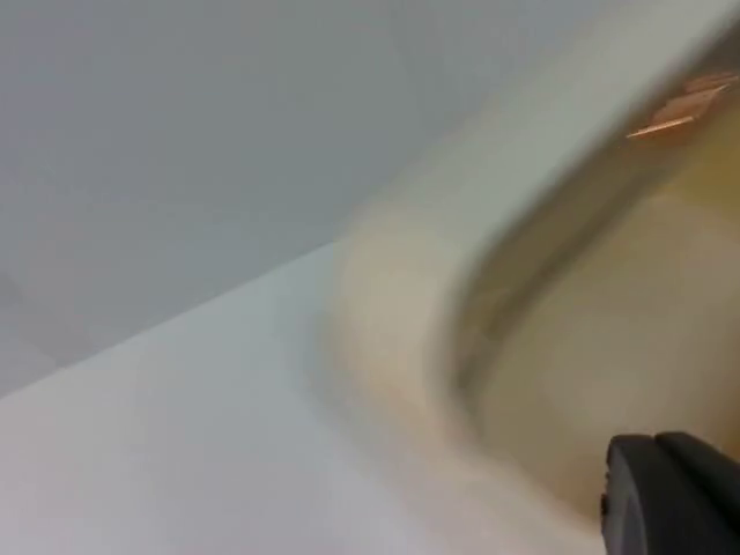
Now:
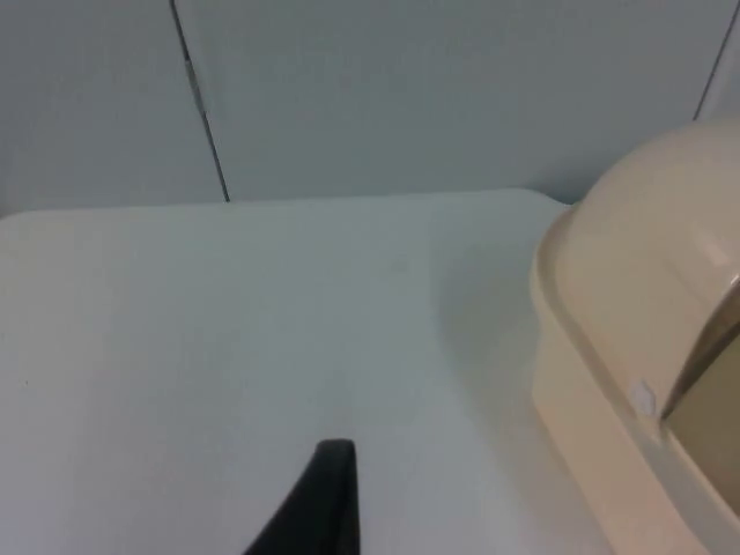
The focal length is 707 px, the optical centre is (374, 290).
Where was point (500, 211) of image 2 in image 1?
[310, 267]
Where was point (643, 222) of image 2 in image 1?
[346, 297]
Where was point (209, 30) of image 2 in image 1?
out of view
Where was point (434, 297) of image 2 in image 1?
[273, 380]
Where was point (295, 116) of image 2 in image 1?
[72, 271]
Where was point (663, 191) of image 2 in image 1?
[346, 267]
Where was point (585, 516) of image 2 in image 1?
[460, 536]
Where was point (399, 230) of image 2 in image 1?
[224, 326]
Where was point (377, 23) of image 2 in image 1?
[97, 168]
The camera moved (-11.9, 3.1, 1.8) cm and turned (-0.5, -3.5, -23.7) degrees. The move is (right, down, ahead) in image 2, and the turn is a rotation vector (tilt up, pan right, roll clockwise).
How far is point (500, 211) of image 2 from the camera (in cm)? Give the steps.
In image 1: (310, 267)
Lens distortion: small
Without the rotation = (310, 267) rotated by (0.5, 3.5, 23.7) degrees = (368, 246)
Shift in x = 368 − 500 = -132 px
Pixels from centre = 368 − 374 = -6 px
Depth = (focal length × move right − pixels from centre × move ahead) / shift = (707 × (-11.9) − (-6) × 1.8) / (-132) = (-8413.3 − (-10.8)) / (-132) = -8402.5 / (-132) = 63.7 cm
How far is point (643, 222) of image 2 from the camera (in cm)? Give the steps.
In image 1: (346, 297)
Lens distortion: small
Without the rotation = (346, 297) rotated by (0.5, 3.5, 23.7) degrees = (389, 288)
Shift in x = 389 − 643 = -254 px
Pixels from centre = 389 − 374 = 15 px
Depth = (focal length × move right − pixels from centre × move ahead) / shift = (707 × (-11.9) − 15 × 1.8) / (-254) = (-8413.3 − 27) / (-254) = -8440.3 / (-254) = 33.2 cm
